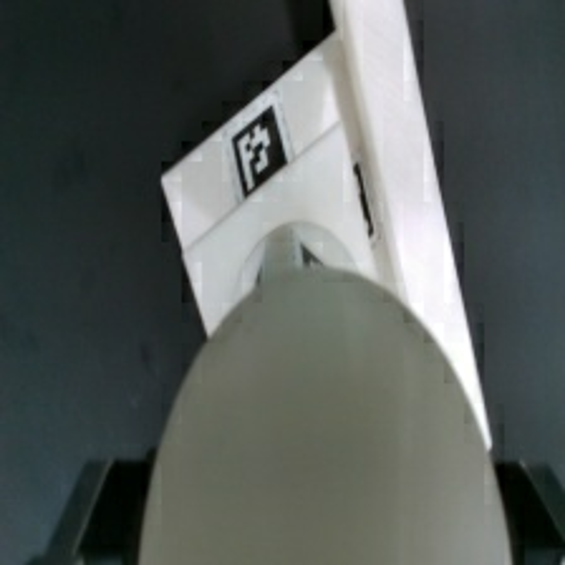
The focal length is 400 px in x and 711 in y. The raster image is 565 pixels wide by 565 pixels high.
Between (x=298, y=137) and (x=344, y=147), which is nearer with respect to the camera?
(x=344, y=147)

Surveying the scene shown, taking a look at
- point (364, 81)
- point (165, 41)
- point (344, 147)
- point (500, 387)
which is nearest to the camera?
point (344, 147)

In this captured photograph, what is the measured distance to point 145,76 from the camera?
0.177 meters

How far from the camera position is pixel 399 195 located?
0.516 feet

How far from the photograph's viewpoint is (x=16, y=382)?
196 millimetres

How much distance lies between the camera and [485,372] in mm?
202

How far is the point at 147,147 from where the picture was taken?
0.182 meters

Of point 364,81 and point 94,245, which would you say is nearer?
point 364,81

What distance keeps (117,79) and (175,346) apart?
7.4cm

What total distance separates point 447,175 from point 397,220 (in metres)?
0.045

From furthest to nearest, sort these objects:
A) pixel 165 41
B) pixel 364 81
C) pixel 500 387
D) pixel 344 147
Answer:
pixel 500 387 → pixel 165 41 → pixel 364 81 → pixel 344 147

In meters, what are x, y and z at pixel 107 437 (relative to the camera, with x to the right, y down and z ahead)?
(-0.090, 0.045, 0.202)

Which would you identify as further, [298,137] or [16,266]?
[16,266]

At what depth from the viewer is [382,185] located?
0.517 ft

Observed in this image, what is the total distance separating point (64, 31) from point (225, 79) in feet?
0.231

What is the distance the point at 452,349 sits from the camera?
168mm

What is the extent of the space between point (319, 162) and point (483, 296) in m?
0.115

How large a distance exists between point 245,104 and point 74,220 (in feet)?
0.280

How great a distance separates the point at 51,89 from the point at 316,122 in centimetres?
11.7

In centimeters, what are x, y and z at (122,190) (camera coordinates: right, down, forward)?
(-7.6, -2.3, 18.4)

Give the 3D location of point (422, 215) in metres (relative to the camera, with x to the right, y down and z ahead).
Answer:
(0.054, -0.014, 0.159)

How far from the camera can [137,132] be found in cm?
18.1

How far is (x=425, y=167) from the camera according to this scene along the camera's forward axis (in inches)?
6.13
